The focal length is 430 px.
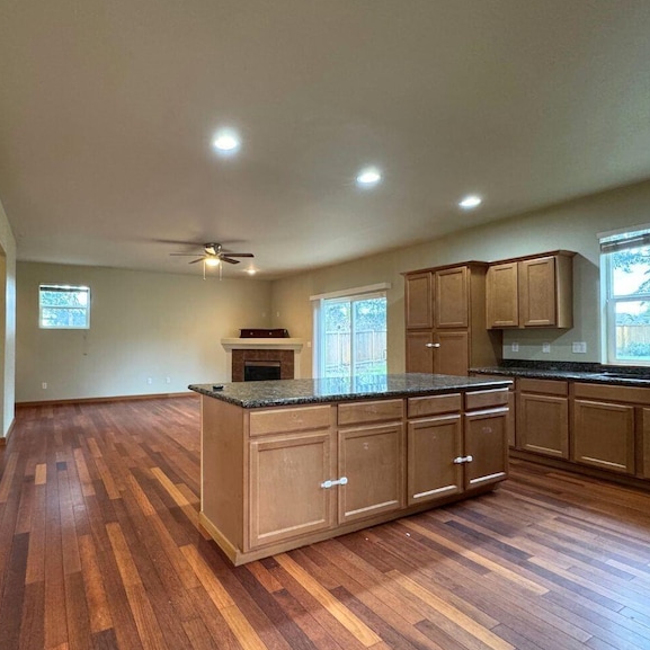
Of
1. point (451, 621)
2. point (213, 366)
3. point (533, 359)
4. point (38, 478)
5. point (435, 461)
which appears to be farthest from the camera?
point (213, 366)

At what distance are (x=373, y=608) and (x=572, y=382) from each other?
9.77 ft

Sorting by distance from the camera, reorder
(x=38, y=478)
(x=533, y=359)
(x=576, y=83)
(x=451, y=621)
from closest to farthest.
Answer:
(x=451, y=621) → (x=576, y=83) → (x=38, y=478) → (x=533, y=359)

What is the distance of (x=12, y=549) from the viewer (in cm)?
247

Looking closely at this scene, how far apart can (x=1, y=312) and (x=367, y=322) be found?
5.18 metres

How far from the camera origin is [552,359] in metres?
4.68

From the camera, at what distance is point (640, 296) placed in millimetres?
4090

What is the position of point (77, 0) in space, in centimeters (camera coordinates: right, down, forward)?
(-104, -135, 181)

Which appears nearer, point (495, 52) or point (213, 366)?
point (495, 52)

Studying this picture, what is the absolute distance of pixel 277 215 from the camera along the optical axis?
4.94 m

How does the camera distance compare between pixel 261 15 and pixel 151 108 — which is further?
pixel 151 108

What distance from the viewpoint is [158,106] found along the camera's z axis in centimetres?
261

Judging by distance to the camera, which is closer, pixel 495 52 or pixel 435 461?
pixel 495 52

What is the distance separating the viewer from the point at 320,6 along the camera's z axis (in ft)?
6.12

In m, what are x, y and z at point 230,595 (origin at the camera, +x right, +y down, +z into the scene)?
(-0.46, 1.30, 2.04)

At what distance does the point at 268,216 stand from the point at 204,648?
4.16 m

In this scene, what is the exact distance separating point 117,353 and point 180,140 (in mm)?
6537

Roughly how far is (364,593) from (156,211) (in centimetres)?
416

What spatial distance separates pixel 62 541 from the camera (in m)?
2.57

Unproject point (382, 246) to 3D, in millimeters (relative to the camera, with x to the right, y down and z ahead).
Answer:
(859, -1181, 6544)

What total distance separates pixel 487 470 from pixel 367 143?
2.61m

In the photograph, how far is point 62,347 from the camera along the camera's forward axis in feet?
26.2

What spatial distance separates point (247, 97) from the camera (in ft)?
8.29
